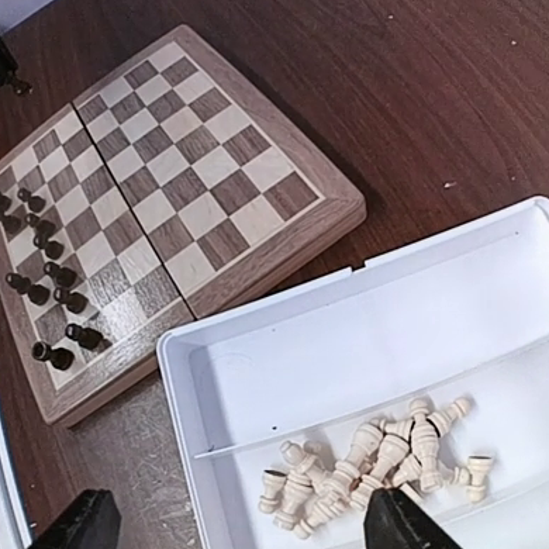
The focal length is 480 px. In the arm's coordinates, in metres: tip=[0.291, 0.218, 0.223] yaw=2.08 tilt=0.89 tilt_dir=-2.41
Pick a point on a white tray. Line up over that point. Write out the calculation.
White tray: at (383, 337)
Going straight down, the gripper lands at: (327, 488)
Offset right in the image ≈ 0.041 m
Offset up in the image ≈ 0.094 m
Image right, in the arm's axes = (cos(yaw), sin(yaw)) = (cos(2.08), sin(2.08)) = (-0.487, 0.873)
Image up, in the arm's axes = (-sin(yaw), cos(yaw)) = (-0.873, -0.487)
Move = offset right × image right + offset up × image up = 0.041 × (-0.487, 0.873) + 0.094 × (-0.873, -0.487) = (-0.102, -0.010) m
Goal = tip + move = (0.291, 0.218) + (-0.102, -0.010) = (0.189, 0.208) m
Distance to move = √((-0.102)² + (-0.010)²) = 0.102 m
Lined up to begin with (within 0.02 m)? 0.102 ≥ 0.02, so no
